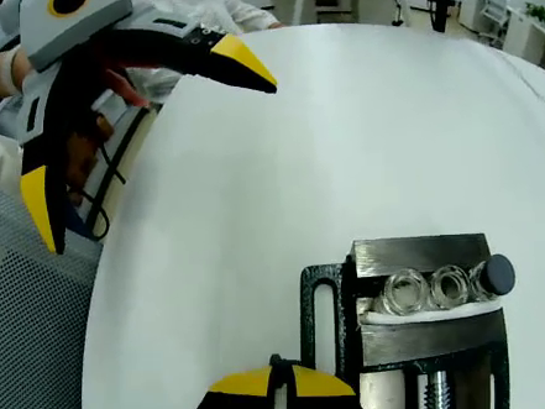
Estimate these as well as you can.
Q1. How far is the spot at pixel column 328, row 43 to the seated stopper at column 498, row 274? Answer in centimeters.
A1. I get 41.0 centimeters.

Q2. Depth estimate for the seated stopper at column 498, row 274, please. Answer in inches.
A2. It's about 3.0 inches away.

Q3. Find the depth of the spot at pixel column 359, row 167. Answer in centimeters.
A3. Maybe 20.3 centimeters.

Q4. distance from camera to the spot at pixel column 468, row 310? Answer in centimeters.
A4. Close to 8.6 centimeters.

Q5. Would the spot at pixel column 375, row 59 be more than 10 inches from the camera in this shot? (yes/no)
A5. Yes

